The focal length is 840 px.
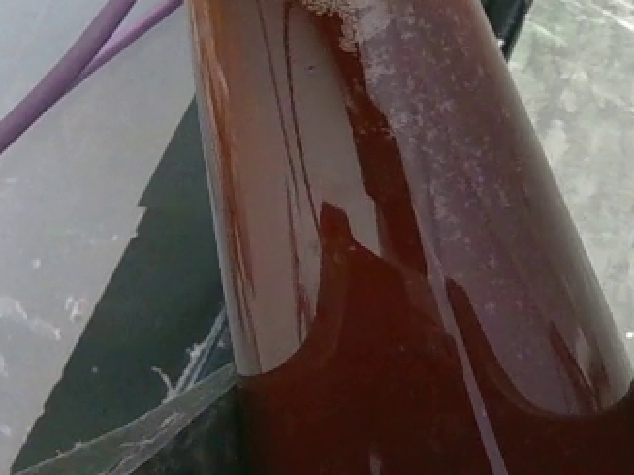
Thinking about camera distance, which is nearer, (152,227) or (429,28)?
(429,28)

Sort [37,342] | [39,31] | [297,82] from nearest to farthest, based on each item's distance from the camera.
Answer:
1. [297,82]
2. [37,342]
3. [39,31]

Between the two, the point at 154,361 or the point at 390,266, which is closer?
the point at 390,266

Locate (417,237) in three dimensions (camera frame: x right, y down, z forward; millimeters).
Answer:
(13, 0, 104)

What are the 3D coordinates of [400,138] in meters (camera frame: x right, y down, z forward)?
(0.010, -0.012, 0.104)

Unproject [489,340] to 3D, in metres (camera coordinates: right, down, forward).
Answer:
(0.022, 0.013, 0.104)

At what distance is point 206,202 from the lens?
1.180ft

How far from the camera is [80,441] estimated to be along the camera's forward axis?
1.081ft

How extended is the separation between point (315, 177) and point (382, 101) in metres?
0.01

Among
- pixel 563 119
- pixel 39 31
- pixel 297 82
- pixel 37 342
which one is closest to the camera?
pixel 297 82

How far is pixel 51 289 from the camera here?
37.1cm

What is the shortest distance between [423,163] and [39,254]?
30.6 cm

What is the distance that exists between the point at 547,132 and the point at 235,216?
0.763 feet

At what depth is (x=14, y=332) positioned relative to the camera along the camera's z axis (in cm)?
36.8

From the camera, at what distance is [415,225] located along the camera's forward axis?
10.4 cm

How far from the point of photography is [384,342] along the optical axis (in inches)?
4.14

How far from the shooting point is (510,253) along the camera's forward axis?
4.18 inches

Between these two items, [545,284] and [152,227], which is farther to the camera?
[152,227]

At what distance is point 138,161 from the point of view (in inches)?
15.21

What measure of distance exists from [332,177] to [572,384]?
0.136ft

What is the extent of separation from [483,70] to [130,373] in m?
0.25

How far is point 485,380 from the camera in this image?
0.10 metres

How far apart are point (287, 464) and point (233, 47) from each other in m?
0.05
